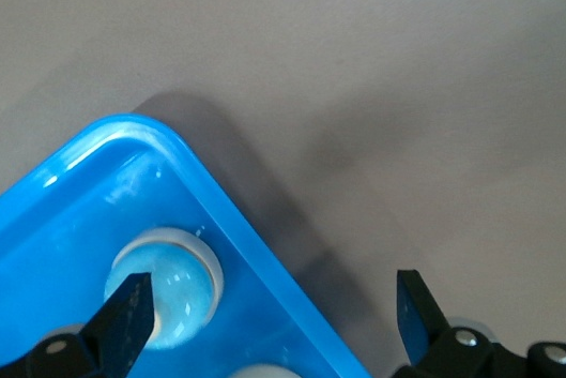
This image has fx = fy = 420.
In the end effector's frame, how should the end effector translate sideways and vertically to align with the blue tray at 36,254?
Aligning the claw with the blue tray at 36,254 in the end effector's frame takes 14.6 centimetres left and 2.4 centimetres down.

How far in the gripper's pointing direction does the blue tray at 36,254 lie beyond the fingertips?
Only counting the approach direction, the blue tray at 36,254 is forward of the fingertip plane by 7.9 centimetres.

